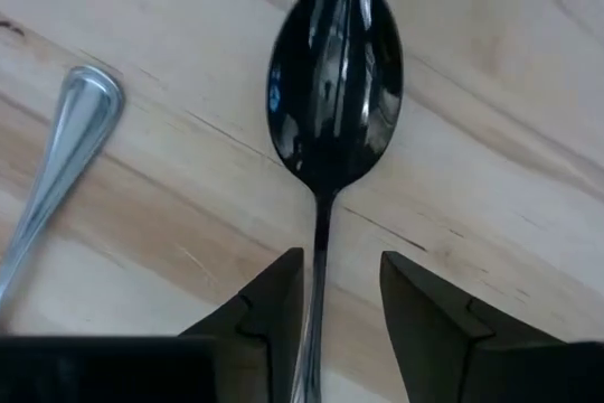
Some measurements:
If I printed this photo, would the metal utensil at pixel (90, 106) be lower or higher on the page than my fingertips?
higher
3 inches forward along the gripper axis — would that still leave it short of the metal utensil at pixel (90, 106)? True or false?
false
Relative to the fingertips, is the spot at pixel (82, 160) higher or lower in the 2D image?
higher
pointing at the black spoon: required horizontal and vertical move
0.1 inches left and 2.2 inches up
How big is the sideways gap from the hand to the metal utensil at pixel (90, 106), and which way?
3.6 inches left
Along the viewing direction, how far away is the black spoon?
4.2 inches
